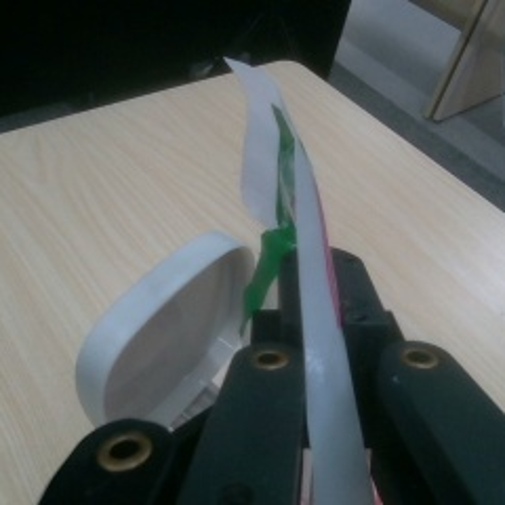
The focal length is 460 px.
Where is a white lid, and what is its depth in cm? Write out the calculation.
Position in the image: (137, 384)
Opposite edges: (91, 419), (247, 249)
Apparent span = √((247 − 91)² + (419 − 249)²) = 231 px
Real span ≈ 7.1 cm
Depth = focal length × real span ÷ apparent span = 460 × 7.1 ÷ 231 = 14.1 cm
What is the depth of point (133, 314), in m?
0.123
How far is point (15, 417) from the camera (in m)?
0.269
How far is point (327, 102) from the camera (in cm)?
53.3
